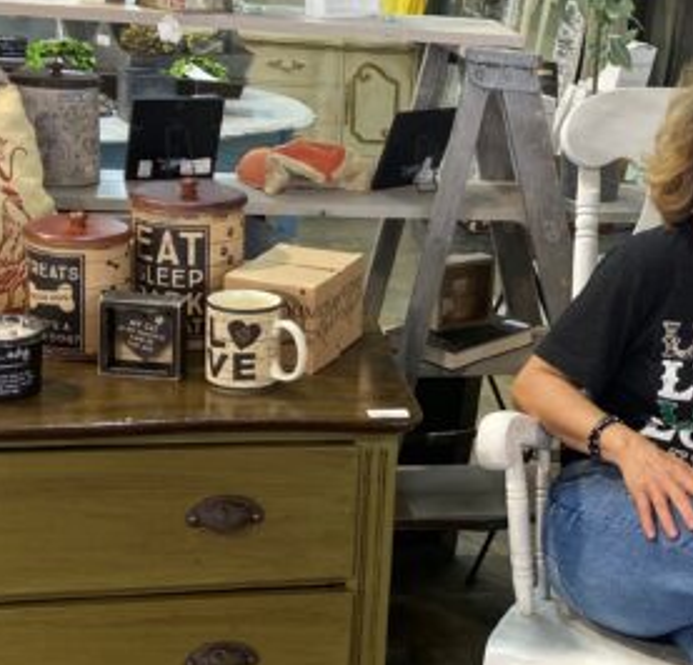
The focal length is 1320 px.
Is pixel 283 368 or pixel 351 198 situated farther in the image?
pixel 351 198

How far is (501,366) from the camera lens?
2539mm

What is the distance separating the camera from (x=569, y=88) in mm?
3064

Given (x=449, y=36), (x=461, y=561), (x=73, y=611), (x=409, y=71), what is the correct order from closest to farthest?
(x=73, y=611)
(x=449, y=36)
(x=461, y=561)
(x=409, y=71)

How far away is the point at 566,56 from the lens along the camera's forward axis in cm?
345

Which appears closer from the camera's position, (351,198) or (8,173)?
(8,173)

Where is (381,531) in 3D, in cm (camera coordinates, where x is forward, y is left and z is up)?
(177, -5, -27)

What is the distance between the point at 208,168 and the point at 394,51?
503 cm

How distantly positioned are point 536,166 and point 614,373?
57 cm

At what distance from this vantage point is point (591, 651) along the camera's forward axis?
1.70 metres

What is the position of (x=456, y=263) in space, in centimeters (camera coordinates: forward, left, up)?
(256, -21, 13)

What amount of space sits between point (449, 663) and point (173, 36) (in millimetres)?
1286

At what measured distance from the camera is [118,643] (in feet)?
5.72

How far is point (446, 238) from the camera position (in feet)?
7.64

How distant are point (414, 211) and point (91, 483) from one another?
886 mm

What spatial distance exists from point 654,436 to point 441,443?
103 cm

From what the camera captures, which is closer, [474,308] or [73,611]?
[73,611]

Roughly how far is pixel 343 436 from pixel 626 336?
421mm

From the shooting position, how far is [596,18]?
3180mm

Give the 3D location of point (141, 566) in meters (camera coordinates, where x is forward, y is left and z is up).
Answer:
(1.72, 0.27, -0.30)

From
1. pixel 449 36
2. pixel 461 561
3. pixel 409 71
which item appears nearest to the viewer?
pixel 449 36

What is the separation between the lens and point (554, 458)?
7.05 ft

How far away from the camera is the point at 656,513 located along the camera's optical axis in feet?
5.59
